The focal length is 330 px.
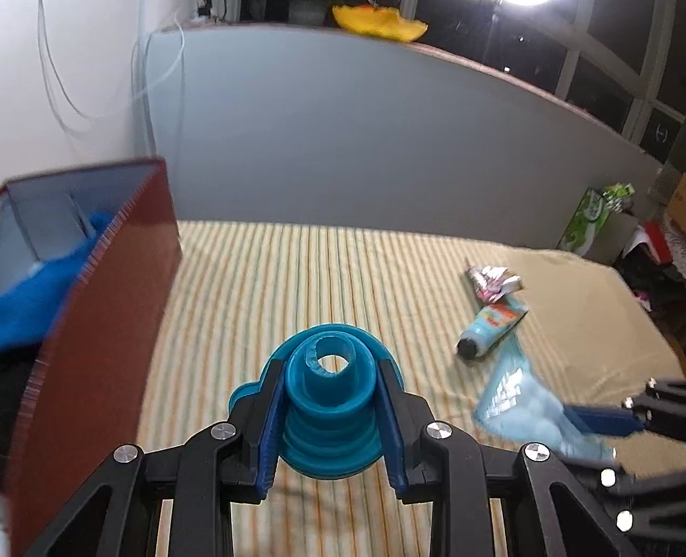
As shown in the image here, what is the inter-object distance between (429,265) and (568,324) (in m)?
0.170

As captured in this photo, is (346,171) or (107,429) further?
(346,171)

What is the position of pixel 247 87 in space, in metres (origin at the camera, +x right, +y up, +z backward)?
(-0.174, 0.355, -0.518)

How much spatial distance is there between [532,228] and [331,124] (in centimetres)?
63.3

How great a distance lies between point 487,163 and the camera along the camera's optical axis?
0.677 metres

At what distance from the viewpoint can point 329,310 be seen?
0.258 m

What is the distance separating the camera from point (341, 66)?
1.687 feet

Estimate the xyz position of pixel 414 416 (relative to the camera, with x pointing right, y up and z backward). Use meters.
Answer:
(0.018, -0.035, -0.078)

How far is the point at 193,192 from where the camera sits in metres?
0.650

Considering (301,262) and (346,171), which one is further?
(346,171)

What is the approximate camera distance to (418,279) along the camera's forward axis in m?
0.302

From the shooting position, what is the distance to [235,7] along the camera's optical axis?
2.902 feet

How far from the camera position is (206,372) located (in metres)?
0.201

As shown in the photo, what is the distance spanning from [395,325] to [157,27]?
0.694m

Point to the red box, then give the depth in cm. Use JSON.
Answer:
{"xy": [112, 324], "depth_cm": 14.3}

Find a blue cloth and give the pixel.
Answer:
(32, 297)

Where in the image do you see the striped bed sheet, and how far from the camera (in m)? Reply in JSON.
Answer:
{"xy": [338, 276], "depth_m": 0.289}

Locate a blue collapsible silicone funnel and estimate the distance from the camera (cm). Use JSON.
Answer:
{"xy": [332, 383], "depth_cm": 9.2}

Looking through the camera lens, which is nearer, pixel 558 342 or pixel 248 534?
pixel 248 534

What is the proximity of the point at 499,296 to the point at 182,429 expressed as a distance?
0.917 feet

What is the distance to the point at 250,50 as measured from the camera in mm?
471
